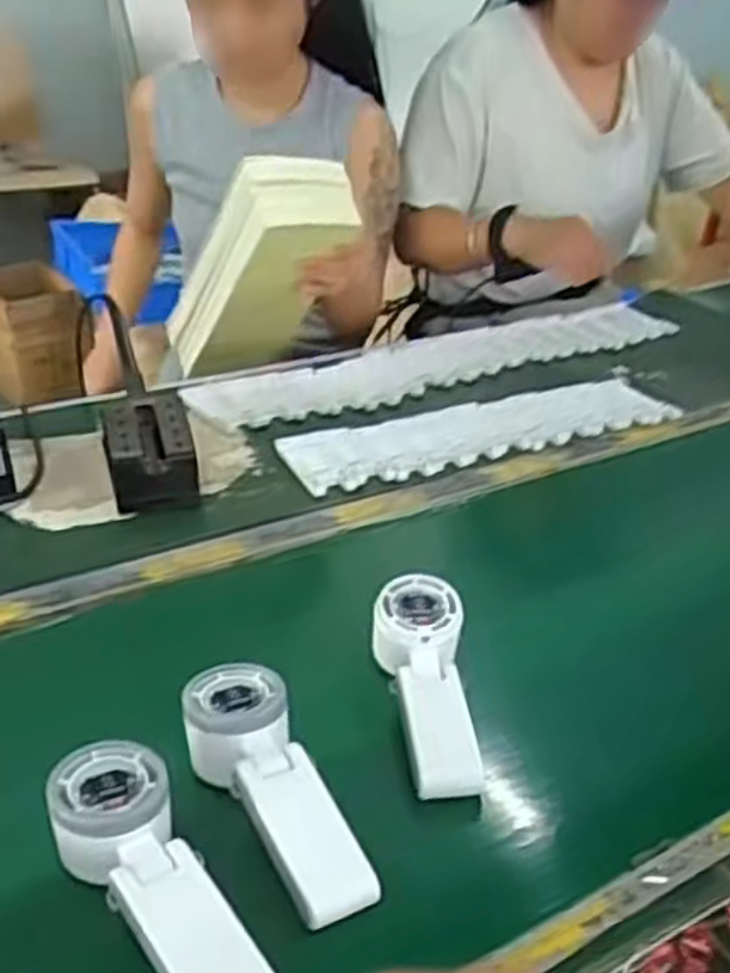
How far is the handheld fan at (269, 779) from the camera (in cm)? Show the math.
Opposite edges: (210, 669), (334, 924)
Actual size ≈ 15.7 cm
Size in the image = sqrt((334 - 210)^2 + (924 - 669)^2) = 284 px
Focal length ≈ 970 px
Distance = focal length * actual size / size in the image = 970 * 15.7 / 284 = 53.6 cm
